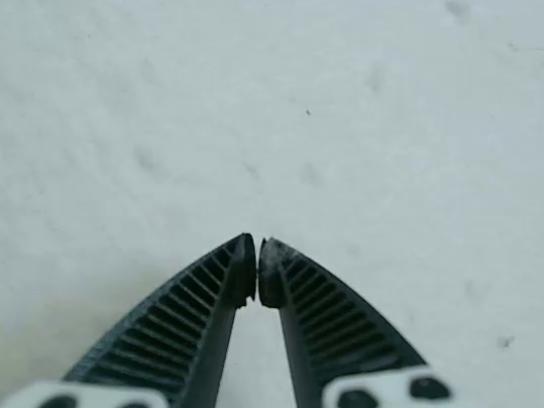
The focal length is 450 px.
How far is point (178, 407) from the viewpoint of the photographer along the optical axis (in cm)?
8.1

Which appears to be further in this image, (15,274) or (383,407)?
(15,274)

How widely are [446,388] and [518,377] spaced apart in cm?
13.0

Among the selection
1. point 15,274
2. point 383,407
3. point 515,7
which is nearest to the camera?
point 383,407

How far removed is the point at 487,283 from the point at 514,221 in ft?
0.11

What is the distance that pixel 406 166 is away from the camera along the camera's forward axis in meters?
0.20

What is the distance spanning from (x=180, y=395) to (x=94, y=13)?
0.562ft

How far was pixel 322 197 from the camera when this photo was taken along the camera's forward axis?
0.19 metres

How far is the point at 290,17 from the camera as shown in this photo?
208 mm

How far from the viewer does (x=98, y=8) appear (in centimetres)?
19.4

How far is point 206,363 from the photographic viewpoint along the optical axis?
0.320 ft

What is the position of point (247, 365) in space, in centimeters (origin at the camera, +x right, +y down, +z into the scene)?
(-0.9, 5.9, 16.7)

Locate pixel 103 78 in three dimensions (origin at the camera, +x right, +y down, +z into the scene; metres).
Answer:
(-0.069, -0.052, 0.185)

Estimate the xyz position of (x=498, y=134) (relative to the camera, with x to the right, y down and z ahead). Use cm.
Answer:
(10.9, -3.4, 21.6)

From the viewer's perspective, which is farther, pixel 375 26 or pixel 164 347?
pixel 375 26

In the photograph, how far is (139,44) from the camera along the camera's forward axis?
0.19 meters

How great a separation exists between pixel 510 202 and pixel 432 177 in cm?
3.9

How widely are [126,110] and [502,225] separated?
17.0cm

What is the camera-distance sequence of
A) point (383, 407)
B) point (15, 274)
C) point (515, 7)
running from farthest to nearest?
point (515, 7) > point (15, 274) > point (383, 407)

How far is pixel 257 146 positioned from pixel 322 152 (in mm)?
29

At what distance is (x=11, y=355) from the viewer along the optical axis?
0.497 ft

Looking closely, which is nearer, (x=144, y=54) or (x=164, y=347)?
(x=164, y=347)

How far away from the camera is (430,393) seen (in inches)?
3.12
